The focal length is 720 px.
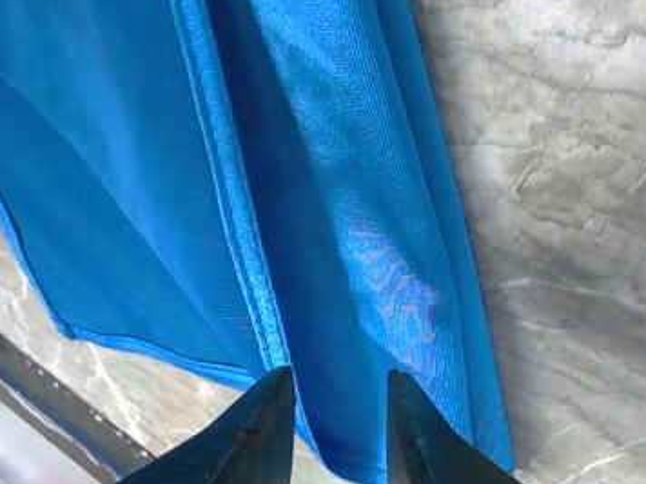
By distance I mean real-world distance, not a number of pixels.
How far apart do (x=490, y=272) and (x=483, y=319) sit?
0.039 feet

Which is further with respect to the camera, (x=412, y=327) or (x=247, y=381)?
(x=247, y=381)

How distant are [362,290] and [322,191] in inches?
1.06

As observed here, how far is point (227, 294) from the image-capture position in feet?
0.750

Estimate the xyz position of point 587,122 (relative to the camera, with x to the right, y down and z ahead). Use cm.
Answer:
(4.6, -2.1, 12.3)

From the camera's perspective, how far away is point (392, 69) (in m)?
0.133

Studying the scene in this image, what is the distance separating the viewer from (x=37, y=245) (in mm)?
308

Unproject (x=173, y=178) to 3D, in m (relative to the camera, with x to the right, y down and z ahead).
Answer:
(-0.043, -0.018, 0.209)

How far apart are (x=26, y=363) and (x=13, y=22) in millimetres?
298

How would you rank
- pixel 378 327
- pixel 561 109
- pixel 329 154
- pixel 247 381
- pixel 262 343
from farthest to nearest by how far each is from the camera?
1. pixel 247 381
2. pixel 262 343
3. pixel 378 327
4. pixel 329 154
5. pixel 561 109

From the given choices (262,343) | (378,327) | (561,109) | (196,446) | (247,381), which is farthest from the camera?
(247,381)

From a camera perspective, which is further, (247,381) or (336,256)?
(247,381)

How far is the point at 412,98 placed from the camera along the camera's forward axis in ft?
0.446

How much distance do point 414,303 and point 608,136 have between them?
5.8 centimetres

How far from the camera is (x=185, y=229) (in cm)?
22.0

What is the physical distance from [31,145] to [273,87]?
140 millimetres

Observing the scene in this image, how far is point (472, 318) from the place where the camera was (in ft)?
0.528

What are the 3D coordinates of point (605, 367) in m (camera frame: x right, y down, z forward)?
(0.062, 0.027, 0.152)

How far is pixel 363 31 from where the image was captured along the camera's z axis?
128 millimetres

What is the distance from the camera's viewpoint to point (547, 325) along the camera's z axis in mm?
155

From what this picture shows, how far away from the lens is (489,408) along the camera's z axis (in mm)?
174
